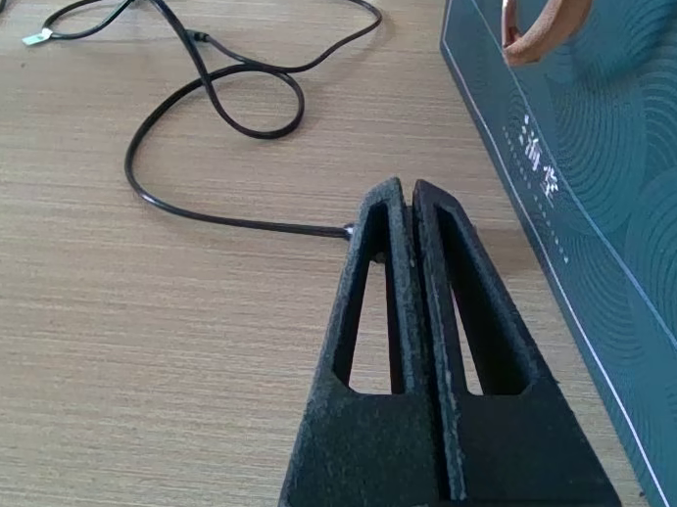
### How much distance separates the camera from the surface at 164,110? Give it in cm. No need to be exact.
about 37 cm

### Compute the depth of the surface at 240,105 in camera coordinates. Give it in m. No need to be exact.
about 0.38 m

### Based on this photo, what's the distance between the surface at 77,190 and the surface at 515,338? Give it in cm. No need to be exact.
about 29 cm

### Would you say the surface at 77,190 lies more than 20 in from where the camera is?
nope

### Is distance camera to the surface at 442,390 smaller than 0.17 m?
yep

